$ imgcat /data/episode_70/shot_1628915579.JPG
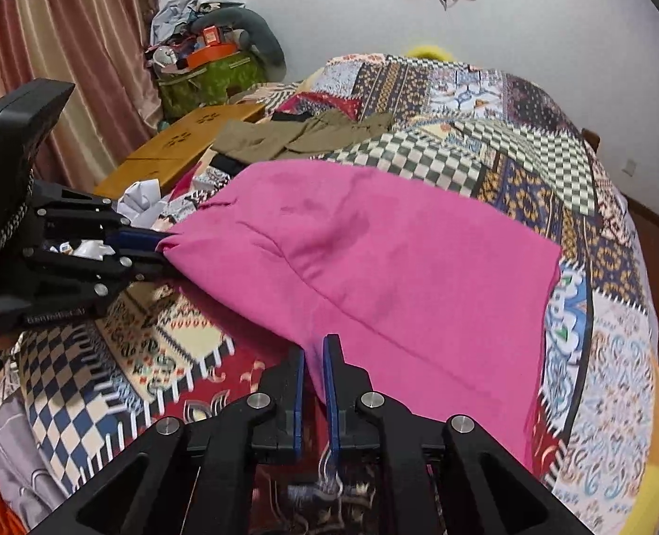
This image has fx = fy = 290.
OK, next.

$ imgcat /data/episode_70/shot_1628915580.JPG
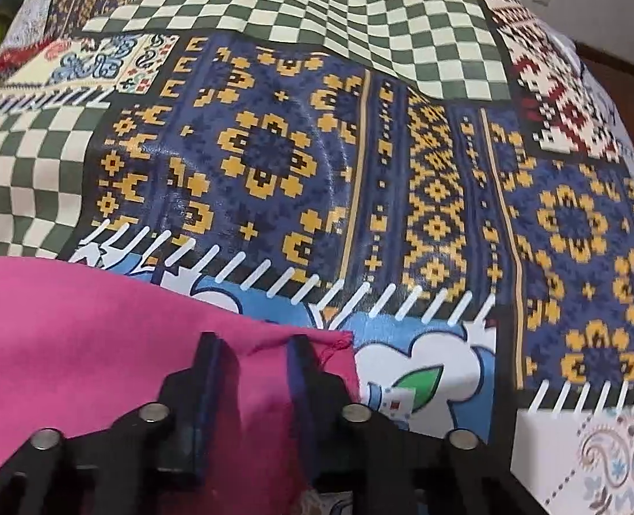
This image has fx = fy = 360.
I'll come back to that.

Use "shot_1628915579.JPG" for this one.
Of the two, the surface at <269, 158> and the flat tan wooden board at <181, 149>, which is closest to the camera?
the surface at <269, 158>
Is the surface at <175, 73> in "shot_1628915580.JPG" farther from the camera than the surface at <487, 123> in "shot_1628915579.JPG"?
no
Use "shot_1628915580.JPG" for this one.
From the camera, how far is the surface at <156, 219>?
129 mm
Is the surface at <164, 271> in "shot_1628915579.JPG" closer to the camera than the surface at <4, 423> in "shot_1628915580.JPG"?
no
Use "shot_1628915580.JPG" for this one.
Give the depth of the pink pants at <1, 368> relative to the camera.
79 mm
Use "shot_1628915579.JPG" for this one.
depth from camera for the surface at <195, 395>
120 mm
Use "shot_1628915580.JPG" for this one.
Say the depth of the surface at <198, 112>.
138 mm
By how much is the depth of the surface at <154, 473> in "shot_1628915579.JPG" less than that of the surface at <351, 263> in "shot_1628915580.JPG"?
95 mm
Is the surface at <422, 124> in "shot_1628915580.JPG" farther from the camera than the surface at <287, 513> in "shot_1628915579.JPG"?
yes
